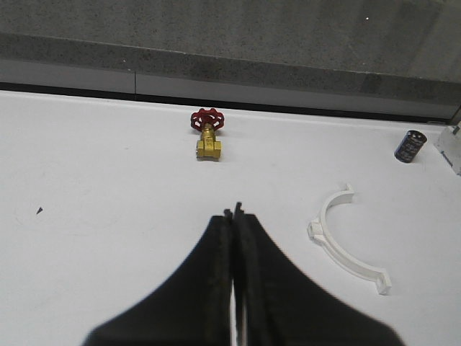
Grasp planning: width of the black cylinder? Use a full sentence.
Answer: Measured across, the black cylinder comes to 2.9 centimetres.
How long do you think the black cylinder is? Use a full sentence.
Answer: The longest visible dimension of the black cylinder is 5.2 centimetres.
